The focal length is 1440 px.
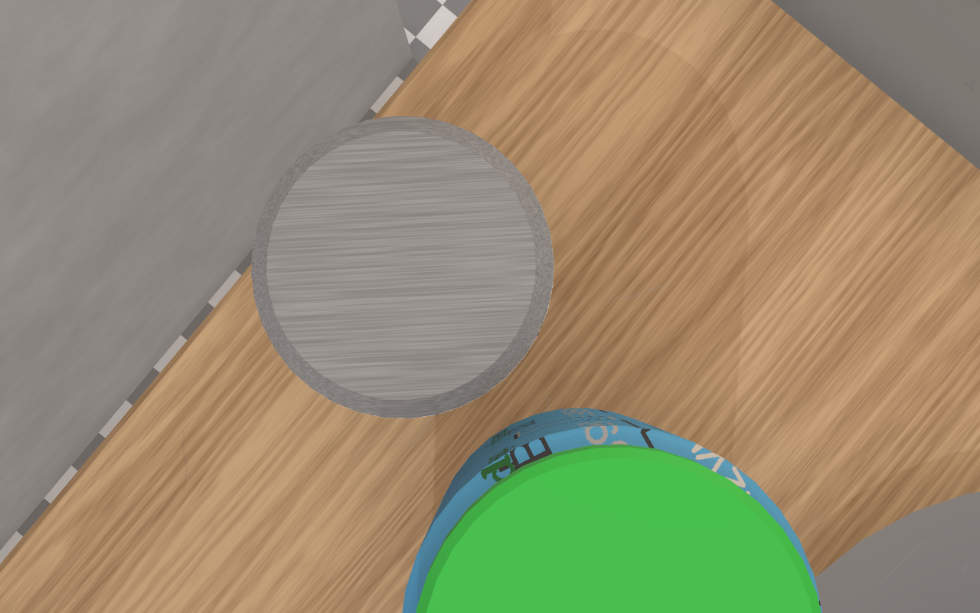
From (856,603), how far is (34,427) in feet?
2.40

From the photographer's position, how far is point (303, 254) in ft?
1.01

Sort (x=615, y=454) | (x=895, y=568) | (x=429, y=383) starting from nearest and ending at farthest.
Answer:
(x=615, y=454) → (x=429, y=383) → (x=895, y=568)

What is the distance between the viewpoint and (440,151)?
310 mm

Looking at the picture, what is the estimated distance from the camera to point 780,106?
432mm

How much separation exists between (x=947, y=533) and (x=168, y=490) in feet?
0.75

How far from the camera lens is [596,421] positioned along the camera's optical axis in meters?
0.32

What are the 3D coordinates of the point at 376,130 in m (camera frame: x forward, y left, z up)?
(0.311, 0.025, 0.038)

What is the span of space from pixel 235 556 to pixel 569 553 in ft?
0.59

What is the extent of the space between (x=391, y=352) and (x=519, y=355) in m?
0.03

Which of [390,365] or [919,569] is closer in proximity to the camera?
[390,365]

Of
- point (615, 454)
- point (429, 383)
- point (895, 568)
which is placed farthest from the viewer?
point (895, 568)

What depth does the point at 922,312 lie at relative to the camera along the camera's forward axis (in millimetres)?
429

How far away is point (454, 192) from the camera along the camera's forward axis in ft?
1.01

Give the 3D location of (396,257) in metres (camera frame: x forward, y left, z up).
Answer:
(0.309, 0.020, 0.010)

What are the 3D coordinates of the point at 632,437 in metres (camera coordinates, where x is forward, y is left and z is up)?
(0.295, -0.029, -0.027)

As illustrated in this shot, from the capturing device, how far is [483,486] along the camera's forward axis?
0.29m

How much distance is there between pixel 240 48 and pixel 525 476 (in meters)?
0.57

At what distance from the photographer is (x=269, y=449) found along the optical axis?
429 mm

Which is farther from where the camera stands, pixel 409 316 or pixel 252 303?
pixel 252 303

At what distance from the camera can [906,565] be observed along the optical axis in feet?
1.35

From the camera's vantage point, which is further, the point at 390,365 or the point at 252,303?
the point at 252,303

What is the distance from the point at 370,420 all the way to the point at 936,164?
0.610ft
